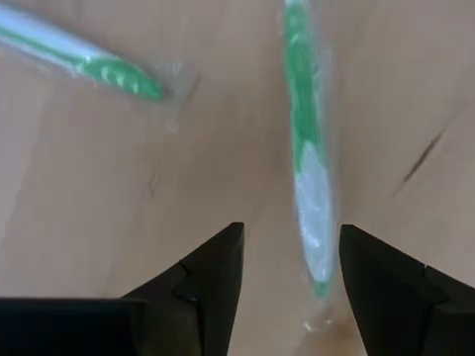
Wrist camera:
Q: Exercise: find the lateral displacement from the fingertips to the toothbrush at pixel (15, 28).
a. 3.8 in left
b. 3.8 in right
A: a.
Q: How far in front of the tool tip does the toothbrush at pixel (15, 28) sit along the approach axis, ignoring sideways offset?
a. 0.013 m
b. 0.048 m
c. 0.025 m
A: c.
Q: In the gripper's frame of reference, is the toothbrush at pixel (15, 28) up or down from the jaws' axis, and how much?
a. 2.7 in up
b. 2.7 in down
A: a.
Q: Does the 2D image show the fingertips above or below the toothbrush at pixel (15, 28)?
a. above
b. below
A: b.
